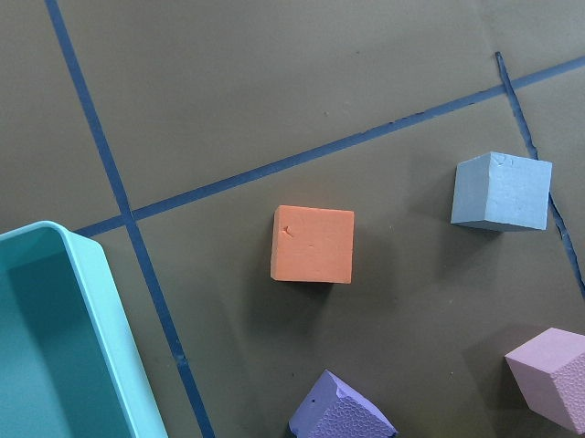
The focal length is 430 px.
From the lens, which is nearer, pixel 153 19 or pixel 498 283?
pixel 153 19

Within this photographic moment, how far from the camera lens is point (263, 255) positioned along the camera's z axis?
39.6 centimetres

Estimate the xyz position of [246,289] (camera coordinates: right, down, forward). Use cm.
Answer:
(-4.3, 6.3, 39.1)

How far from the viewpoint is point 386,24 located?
429 millimetres

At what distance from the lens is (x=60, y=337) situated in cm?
36.4

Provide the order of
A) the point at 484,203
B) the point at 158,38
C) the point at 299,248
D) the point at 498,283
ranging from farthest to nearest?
the point at 498,283 → the point at 158,38 → the point at 484,203 → the point at 299,248

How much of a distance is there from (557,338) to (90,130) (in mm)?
479

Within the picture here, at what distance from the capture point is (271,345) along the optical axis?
1.282 feet

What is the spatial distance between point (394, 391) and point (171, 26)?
40.4cm

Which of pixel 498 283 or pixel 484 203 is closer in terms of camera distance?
pixel 484 203

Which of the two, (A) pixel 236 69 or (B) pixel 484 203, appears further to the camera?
(A) pixel 236 69

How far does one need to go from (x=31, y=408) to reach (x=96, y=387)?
0.178ft

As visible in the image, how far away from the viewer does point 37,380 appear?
35.9 cm

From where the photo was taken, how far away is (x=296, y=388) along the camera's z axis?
1.283 feet

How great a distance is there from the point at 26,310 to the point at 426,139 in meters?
0.400

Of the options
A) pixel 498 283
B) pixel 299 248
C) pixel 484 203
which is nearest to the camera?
pixel 299 248

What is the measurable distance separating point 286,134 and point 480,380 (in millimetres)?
305

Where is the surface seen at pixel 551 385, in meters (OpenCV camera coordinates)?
(0.224, 0.143, 0.367)

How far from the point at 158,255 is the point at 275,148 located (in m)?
0.147

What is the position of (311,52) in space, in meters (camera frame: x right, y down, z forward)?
(0.018, -0.166, 0.416)

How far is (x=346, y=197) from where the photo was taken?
0.411m

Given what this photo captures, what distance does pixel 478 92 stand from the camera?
0.438 metres

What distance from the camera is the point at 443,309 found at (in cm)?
41.6
